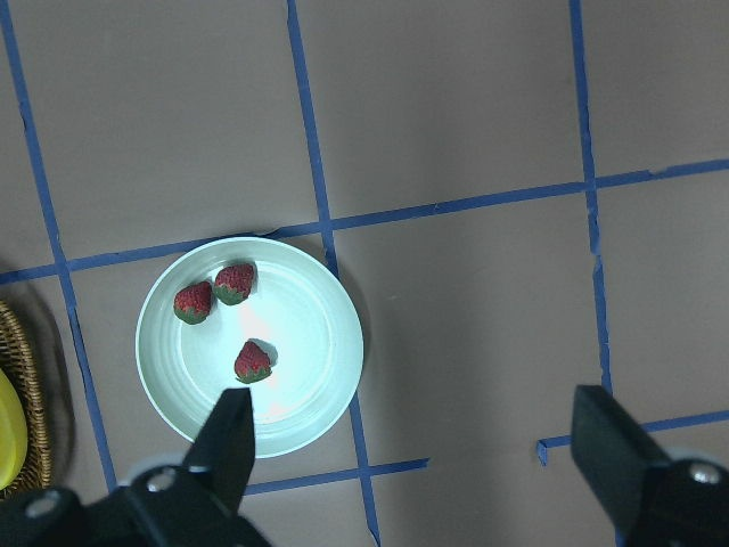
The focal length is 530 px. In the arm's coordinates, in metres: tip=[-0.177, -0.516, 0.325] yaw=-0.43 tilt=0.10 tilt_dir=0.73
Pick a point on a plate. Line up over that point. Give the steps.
Plate: pixel (297, 312)
Spot straight below the gripper: (380, 274)
Offset right in the picture: about -0.075 m
Offset up in the picture: about -0.034 m
Picture right, in the arm's axes = (cos(yaw), sin(yaw)) = (cos(-0.43), sin(-0.43)) = (0.909, -0.417)
Picture up, in the arm's axes = (-sin(yaw), cos(yaw)) = (0.417, 0.909)
Move = offset right * picture right + offset up * picture up = -0.075 * (0.909, -0.417) + (-0.034) * (0.417, 0.909) = (-0.082, 0.000) m
Goal = tip + move = (-0.177, -0.516) + (-0.082, 0.000) = (-0.259, -0.516) m
Distance to move = sqrt((-0.082)^2 + 0.000^2) = 0.082 m
Already lined up (within 0.02 m)? 0.082 >= 0.02, so no
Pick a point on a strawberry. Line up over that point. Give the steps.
Strawberry: pixel (190, 307)
Spot straight below the gripper: (380, 274)
Offset right in the picture: about -0.162 m
Offset up in the picture: about -0.023 m
Picture right, in the arm's axes = (cos(yaw), sin(yaw)) = (cos(-0.43), sin(-0.43)) = (0.909, -0.417)
Picture up, in the arm's axes = (-sin(yaw), cos(yaw)) = (0.417, 0.909)
Move = offset right * picture right + offset up * picture up = -0.162 * (0.909, -0.417) + (-0.023) * (0.417, 0.909) = (-0.157, 0.047) m
Goal = tip + move = (-0.177, -0.516) + (-0.157, 0.047) = (-0.334, -0.469) m
Distance to move = sqrt((-0.157)^2 + 0.047^2) = 0.164 m
Already lined up (within 0.02 m)? 0.164 >= 0.02, so no
